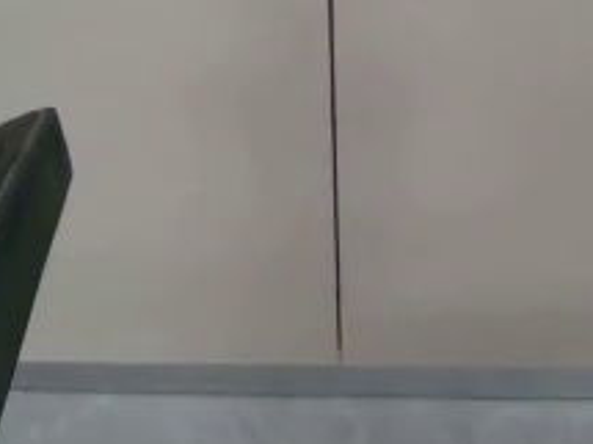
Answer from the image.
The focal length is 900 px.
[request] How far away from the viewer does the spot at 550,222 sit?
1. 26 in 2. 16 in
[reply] 1
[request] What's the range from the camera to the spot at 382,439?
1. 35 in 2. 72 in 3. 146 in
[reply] 1
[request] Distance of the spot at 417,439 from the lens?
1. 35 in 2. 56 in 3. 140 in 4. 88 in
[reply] 1
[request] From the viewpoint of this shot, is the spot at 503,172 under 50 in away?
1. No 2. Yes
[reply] 2
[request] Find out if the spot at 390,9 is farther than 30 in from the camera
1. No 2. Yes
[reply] 1
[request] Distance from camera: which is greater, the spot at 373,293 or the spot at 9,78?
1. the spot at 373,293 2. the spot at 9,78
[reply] 1
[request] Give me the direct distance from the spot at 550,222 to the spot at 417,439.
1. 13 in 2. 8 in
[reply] 1
